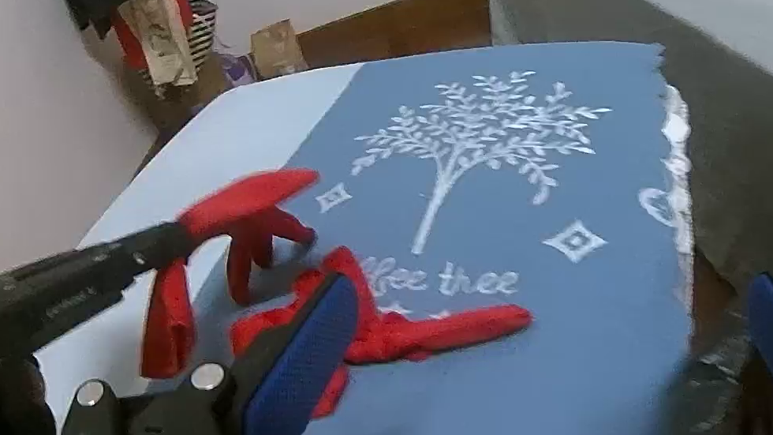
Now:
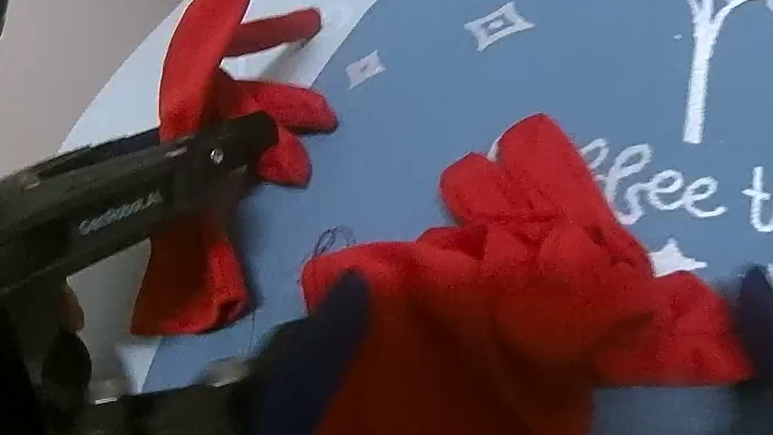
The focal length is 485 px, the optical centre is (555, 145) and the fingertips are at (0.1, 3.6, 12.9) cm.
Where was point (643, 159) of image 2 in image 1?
[390, 265]
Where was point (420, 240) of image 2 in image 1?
[273, 309]
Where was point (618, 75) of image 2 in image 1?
[387, 221]
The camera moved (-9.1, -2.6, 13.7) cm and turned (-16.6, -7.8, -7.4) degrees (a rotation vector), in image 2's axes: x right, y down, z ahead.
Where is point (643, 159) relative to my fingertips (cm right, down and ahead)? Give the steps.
In image 1: (390, 265)
Lens distortion: too large to triangulate
Estimated depth ≈ 15.5 cm
Right of the camera = (x - centre x) · depth / focal length = (643 - 555) · 15.5 / 485 = 2.8 cm
Down from the camera = (y - centre y) · depth / focal length = (159 - 145) · 15.5 / 485 = 0.4 cm
Offset = (right, down, depth) - fingertips = (2.8, 0.4, 15.5) - (0.1, 3.6, 12.9) = (2.7, -3.2, 2.6) cm
Would the fingertips close on that exact spot? no
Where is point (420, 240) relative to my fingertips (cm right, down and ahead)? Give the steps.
In image 1: (273, 309)
Lens distortion: too large to triangulate
Estimated depth ≈ 13.6 cm
Right of the camera ≈ -4.0 cm
Down from the camera ≈ 2.8 cm
Offset = (right, down, depth) - fingertips = (-4.0, 2.8, 13.6) - (0.1, 3.6, 12.9) = (-4.1, -0.8, 0.7) cm
Would the fingertips close on that exact spot? maybe
